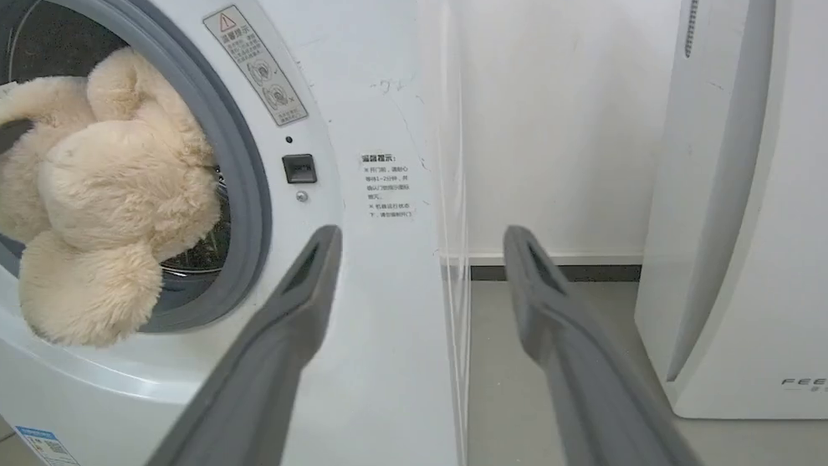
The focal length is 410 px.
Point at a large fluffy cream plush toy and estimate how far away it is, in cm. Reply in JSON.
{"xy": [107, 192], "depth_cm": 26.7}
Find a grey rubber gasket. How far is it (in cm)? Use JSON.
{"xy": [248, 184], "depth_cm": 31.1}
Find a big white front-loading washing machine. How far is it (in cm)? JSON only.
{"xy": [359, 68], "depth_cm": 24.2}
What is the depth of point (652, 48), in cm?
66.3
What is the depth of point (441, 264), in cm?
30.2
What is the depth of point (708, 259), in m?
0.490
